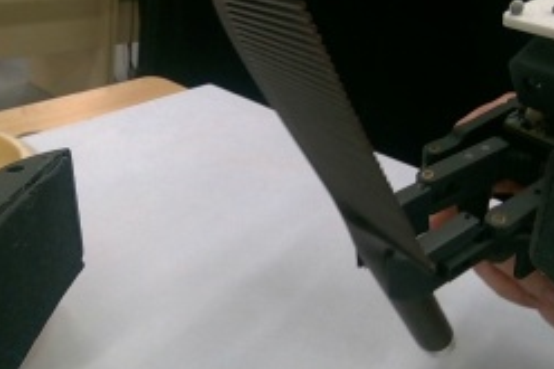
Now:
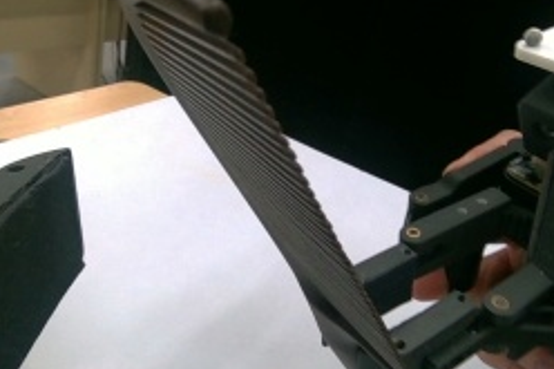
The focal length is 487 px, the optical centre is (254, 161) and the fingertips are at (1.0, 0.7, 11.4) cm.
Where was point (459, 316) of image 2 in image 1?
[465, 229]
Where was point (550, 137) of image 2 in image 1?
[537, 88]
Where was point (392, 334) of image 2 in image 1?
[416, 240]
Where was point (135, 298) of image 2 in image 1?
[171, 266]
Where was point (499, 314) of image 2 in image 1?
[498, 226]
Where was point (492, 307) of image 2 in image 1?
[492, 222]
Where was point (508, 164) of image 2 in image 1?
[506, 117]
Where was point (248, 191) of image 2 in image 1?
[303, 138]
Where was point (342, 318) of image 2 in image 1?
[375, 228]
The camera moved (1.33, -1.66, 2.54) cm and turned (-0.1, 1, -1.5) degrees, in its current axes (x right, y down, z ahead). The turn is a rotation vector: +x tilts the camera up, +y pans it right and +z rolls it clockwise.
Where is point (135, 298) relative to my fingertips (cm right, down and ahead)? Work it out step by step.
In image 1: (171, 266)
Lens distortion: small
Without the rotation = (171, 266) rotated by (0.1, -1, 1.5) degrees = (160, 263)
Disparity in y = 263 - 298 = -35 px
Pixels from centre = 263 - 161 = 102 px
Depth = (focal length · move down - pixels from centre · move ahead) / disparity = (487 · (-1.66) - 102 · 2.54) / (-35) = (-808.42 - 259.08) / (-35) = -1067.5 / (-35) = 30.5 cm
Right of the camera = (x - centre x) · depth / focal length = (135 - 254) · 30.5 / 487 = -7.5 cm
Down from the camera = (y - centre y) · depth / focal length = (298 - 161) · 30.5 / 487 = 8.6 cm
Offset = (right, down, depth) - fingertips = (-7.5, 8.6, 30.5) - (1.0, 0.7, 11.4) = (-8.5, 7.9, 19.1) cm
Between the fingers? no
